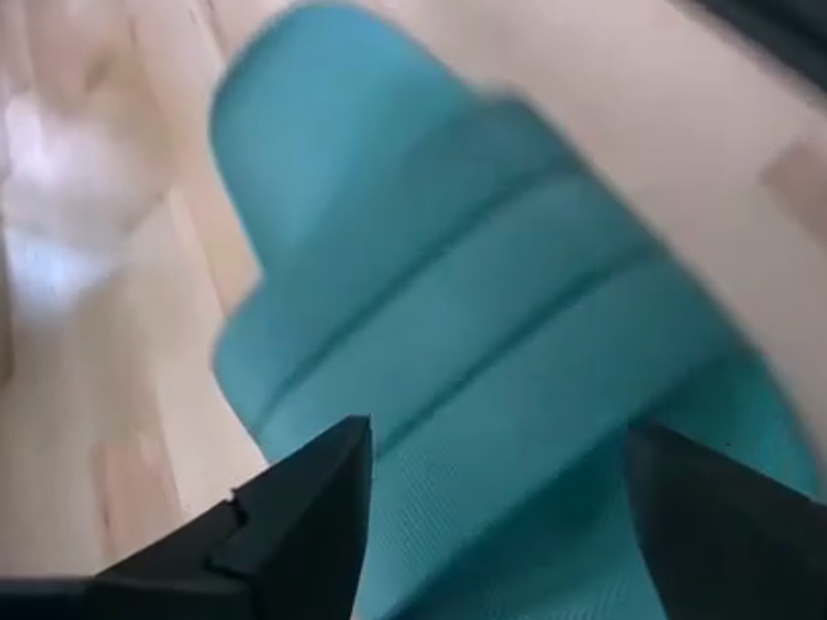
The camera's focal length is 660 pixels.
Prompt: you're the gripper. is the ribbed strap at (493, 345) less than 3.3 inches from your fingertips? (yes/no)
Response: Yes

